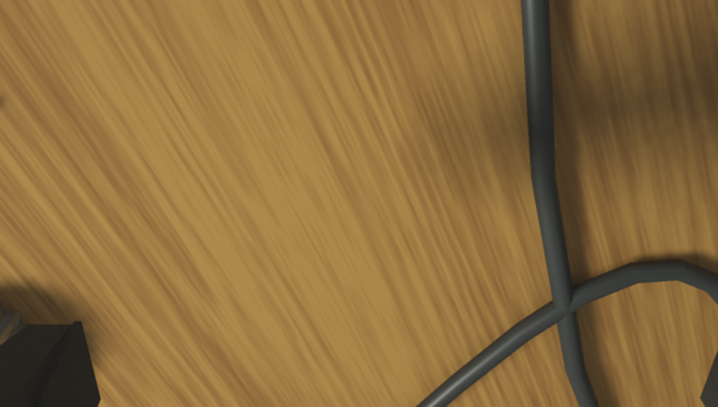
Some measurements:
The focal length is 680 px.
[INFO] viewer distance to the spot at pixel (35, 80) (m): 0.144
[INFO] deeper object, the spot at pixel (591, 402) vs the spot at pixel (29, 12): spot at pixel (591, 402)
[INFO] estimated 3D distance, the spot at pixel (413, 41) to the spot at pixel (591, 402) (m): 0.115
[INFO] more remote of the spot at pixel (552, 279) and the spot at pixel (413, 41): spot at pixel (552, 279)
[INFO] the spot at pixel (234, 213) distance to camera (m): 0.162
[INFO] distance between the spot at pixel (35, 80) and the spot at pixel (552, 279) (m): 0.128
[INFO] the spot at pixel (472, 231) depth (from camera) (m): 0.167
